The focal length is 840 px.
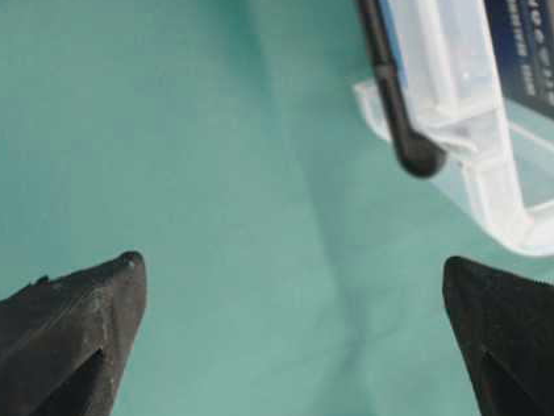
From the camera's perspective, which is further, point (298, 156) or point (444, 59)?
point (298, 156)

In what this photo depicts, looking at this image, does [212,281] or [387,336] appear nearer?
[212,281]

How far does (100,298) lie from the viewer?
0.14 m

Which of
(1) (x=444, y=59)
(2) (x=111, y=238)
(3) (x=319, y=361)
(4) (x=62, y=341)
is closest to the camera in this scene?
(4) (x=62, y=341)

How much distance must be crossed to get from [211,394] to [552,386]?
14.85 inches

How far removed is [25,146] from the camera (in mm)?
403

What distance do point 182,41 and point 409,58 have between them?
0.529 feet

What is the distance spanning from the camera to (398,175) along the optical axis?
1.486 ft

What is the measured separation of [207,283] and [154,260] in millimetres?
32

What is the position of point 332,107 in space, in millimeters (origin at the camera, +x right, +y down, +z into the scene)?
(28, -52, 432)

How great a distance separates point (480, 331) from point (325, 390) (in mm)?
356

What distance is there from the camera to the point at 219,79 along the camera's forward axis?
1.357 ft

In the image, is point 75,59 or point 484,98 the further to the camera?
point 75,59

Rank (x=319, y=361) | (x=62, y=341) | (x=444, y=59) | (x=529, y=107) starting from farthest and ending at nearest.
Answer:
(x=319, y=361)
(x=529, y=107)
(x=444, y=59)
(x=62, y=341)

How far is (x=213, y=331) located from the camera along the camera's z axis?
0.46m

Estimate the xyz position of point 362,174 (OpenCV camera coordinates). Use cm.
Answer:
(4.6, -1.8, 44.8)

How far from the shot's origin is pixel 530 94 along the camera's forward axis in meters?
0.36

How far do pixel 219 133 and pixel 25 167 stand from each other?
0.10 meters

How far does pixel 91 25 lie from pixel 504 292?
0.30 m

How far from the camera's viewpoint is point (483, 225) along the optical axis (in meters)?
0.29

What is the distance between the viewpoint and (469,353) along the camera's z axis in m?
0.15

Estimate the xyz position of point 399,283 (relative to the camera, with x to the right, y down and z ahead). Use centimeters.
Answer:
(7.0, 4.3, 47.5)

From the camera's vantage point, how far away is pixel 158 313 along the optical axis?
44.7cm
